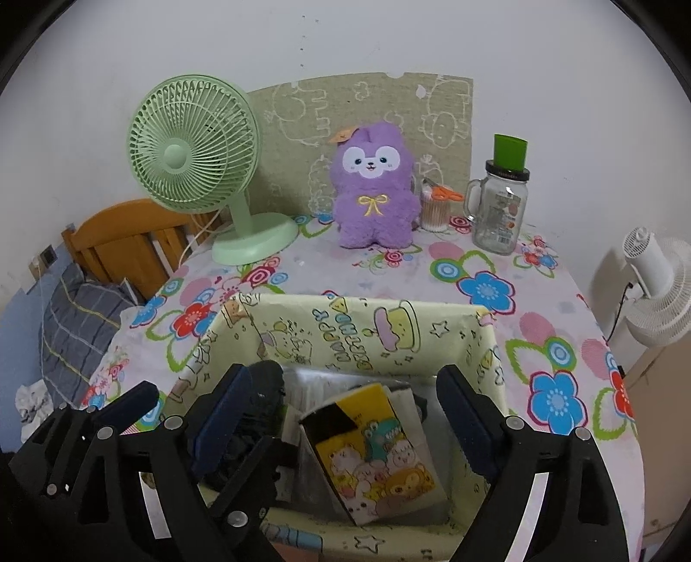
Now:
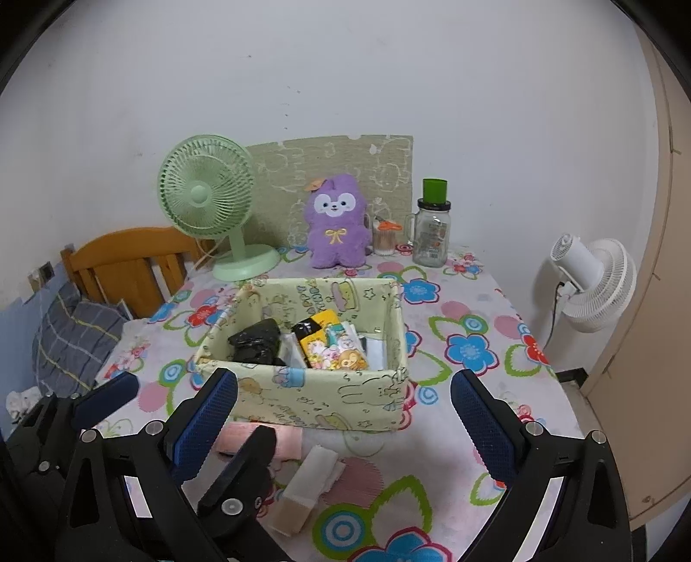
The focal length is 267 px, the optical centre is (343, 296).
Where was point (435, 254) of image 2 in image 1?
[506, 238]
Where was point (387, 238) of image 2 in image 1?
[440, 209]
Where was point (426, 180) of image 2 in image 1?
[498, 137]
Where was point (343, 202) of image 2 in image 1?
[384, 158]
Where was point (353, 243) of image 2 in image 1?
[397, 215]
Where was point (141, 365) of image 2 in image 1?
[118, 391]
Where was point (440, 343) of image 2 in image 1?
[522, 389]
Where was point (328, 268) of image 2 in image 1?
[362, 248]
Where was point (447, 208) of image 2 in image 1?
[525, 177]
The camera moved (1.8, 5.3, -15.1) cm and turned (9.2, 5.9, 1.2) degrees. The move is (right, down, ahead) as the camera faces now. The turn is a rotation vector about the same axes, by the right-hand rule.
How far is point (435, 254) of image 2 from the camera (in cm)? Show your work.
Same point in image 1: (506, 238)
Lens distortion: too large to triangulate
Depth ≈ 53.5 cm
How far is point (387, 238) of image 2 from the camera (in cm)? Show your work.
Same point in image 1: (440, 209)
Lens distortion: too large to triangulate
Depth ≈ 59.4 cm
